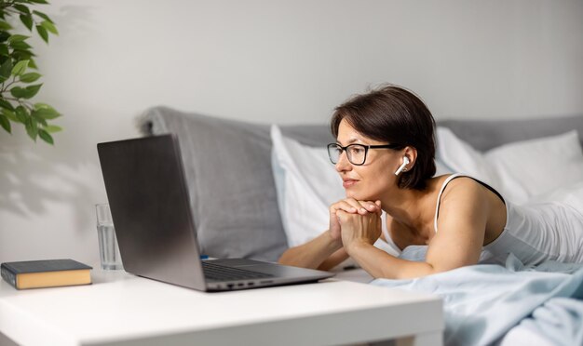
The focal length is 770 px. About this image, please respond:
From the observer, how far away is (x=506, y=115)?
3154mm

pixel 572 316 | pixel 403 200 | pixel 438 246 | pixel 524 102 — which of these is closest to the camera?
pixel 572 316

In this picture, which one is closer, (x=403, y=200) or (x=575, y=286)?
(x=575, y=286)

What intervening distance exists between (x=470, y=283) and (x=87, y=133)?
134 cm

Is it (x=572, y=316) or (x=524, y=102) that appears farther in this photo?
(x=524, y=102)

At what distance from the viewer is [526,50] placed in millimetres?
3195

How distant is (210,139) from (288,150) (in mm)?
235

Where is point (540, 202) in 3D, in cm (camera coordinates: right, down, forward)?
(72, 8, 222)

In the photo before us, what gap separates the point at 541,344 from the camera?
1.26m

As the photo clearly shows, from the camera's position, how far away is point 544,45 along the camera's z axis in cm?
323

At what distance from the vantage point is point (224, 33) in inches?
100.0

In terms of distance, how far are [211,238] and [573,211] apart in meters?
1.00

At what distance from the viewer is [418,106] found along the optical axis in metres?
1.80

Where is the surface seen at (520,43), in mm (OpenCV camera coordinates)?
(942, -535, 3182)

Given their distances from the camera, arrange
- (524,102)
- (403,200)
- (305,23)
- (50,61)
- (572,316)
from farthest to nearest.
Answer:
(524,102)
(305,23)
(50,61)
(403,200)
(572,316)

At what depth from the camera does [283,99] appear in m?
2.66

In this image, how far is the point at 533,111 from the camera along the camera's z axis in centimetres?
321

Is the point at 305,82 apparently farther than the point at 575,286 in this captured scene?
Yes

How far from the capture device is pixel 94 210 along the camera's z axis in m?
2.31

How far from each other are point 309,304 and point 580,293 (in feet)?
1.77

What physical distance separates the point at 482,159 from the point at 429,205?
825 millimetres

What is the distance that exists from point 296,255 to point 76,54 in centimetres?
91

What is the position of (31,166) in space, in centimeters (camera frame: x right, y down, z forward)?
(-75, -2, 223)
